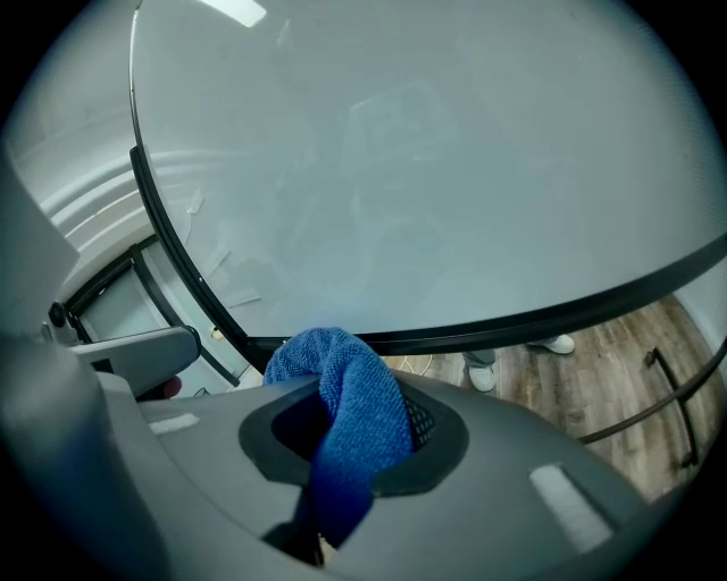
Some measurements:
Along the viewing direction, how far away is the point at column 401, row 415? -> around 0.067 m
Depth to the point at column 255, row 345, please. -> around 0.190 m
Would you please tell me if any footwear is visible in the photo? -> Yes, a pair of light-coloured shoes is visible near the floor.
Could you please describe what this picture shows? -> A fisheye view from a gripper shows a blue cloth held in front of a large whiteboard with a dark frame, with a wood-look floor and someone's shoes visible below.
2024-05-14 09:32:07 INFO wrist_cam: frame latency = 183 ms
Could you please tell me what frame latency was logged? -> The logged frame latency was 183 ms.
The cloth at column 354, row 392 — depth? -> around 0.072 m
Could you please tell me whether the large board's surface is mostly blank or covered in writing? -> The board's surface is mostly blank.
